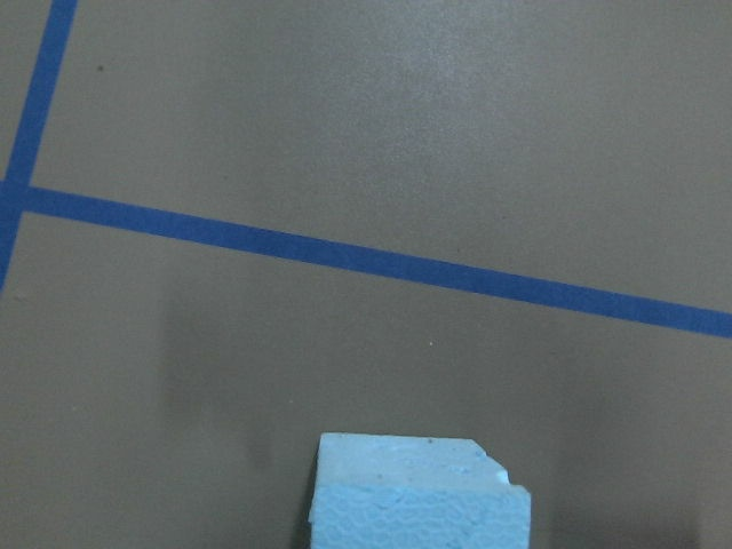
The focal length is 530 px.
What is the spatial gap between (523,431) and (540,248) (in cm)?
7.2

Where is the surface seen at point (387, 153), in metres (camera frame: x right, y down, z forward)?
(0.009, -0.048, 0.211)

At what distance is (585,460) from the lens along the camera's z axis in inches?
8.00

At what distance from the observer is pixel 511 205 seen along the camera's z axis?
0.21 m

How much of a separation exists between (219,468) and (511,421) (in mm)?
111

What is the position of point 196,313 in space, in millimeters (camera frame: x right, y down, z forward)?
(-64, 15, 200)

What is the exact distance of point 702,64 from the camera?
0.733ft

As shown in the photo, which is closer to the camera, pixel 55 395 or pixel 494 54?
pixel 55 395

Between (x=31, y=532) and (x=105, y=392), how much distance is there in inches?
2.15

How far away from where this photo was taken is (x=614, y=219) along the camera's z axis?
0.21 m

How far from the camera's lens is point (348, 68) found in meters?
0.21

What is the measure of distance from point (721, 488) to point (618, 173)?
130mm

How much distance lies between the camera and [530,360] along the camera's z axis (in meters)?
0.21

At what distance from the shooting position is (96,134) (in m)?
0.20

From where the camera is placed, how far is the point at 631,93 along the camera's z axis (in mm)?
220

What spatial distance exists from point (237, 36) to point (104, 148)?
0.07m

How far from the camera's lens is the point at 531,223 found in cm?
21.2

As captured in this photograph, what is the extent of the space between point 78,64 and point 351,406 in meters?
0.17

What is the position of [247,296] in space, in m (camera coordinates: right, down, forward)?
(-0.044, 0.009, 0.202)
